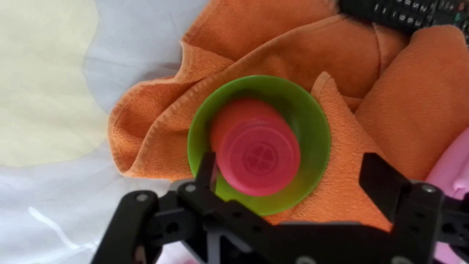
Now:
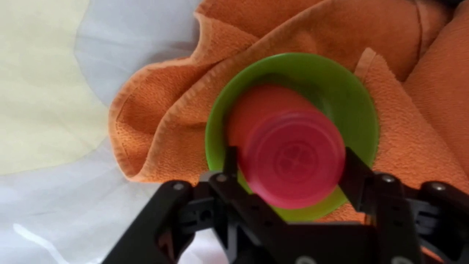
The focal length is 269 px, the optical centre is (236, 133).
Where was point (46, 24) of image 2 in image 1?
[61, 48]
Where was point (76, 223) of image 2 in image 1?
[79, 209]
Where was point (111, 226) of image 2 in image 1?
[107, 213]
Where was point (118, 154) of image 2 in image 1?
[115, 154]
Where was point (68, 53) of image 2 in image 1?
[77, 71]
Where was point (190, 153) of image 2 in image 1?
[173, 154]
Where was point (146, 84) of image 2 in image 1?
[139, 96]
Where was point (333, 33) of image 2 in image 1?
[300, 57]
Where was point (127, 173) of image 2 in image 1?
[121, 169]
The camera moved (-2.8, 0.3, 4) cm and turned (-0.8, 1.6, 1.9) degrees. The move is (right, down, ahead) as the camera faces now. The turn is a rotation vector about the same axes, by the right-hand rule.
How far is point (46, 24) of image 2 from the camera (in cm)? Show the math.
In image 1: (61, 48)
Lens distortion: small
With the camera's turn undone = (61, 48) rotated by (0.8, -1.6, -1.9) degrees = (46, 48)
Shift in y = 48 - 24 = 24 px
Pixels from centre = 48 - 133 = -85 px
Depth = (focal length × move down - pixels from centre × move ahead) / shift = (269 × 0.3 - (-85) × 4) / 24 = (80.7 - (-340)) / 24 = 420.7 / 24 = 17.5 cm
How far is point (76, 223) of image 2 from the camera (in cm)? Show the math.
In image 1: (79, 209)
Lens distortion: small
With the camera's turn undone = (79, 209) rotated by (0.8, -1.6, -1.9) degrees = (72, 212)
Shift in y = 212 - 223 = -11 px
Pixels from centre = 212 - 133 = 79 px
Depth = (focal length × move down - pixels from centre × move ahead) / shift = (269 × 0.3 - 79 × 4) / (-11) = (80.7 - 316) / (-11) = -235.3 / (-11) = 21.4 cm
